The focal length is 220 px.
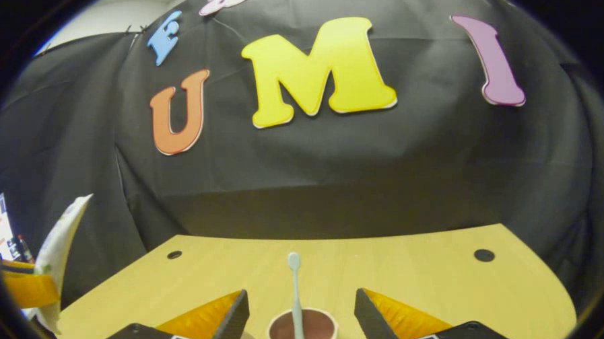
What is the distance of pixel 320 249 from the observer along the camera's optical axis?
0.467 metres

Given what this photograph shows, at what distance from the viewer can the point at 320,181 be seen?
0.530 m

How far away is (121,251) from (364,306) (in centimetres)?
101.7

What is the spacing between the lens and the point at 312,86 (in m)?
0.504

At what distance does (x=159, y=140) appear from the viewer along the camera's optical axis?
2.253ft

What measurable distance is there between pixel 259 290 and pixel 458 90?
65.2 centimetres

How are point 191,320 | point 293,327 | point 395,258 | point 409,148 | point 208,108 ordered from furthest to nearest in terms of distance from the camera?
point 208,108 > point 409,148 > point 395,258 > point 293,327 > point 191,320

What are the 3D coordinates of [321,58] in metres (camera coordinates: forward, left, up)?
(0.489, -0.048, 0.320)

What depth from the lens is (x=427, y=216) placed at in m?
0.463

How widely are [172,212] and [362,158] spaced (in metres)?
0.673

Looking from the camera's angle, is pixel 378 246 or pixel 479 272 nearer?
pixel 479 272

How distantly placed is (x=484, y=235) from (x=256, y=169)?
0.597 metres

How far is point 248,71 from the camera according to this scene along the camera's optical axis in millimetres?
563

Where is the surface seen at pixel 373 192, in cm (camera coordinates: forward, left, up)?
(49.8, -16.7, -5.6)

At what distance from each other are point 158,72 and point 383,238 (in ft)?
3.358

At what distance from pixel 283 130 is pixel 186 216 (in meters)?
0.485

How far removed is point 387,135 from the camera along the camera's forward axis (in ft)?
1.530

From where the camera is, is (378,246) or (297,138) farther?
(297,138)

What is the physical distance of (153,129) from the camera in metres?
0.686

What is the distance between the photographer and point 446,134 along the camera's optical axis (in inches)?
16.72

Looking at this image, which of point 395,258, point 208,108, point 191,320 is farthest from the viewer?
point 208,108

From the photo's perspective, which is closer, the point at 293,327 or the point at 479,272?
the point at 293,327

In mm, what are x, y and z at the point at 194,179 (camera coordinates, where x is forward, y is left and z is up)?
(656, 343, -23)
